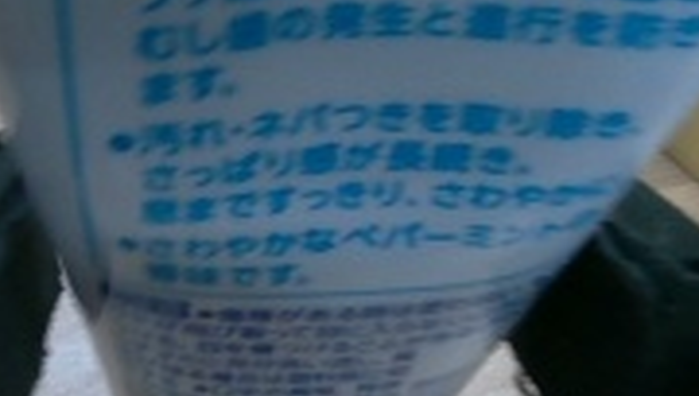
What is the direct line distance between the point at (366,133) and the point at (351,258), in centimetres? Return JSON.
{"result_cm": 1.2}
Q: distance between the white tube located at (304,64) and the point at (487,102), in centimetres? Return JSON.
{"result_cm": 1.1}
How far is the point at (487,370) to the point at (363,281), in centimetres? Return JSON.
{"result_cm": 12.7}
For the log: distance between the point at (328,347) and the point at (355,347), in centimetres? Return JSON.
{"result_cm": 0.2}
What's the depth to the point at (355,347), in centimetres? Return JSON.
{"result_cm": 6.9}
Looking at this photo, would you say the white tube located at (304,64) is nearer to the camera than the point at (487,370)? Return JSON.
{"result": true}
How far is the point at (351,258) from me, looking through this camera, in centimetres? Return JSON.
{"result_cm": 6.0}
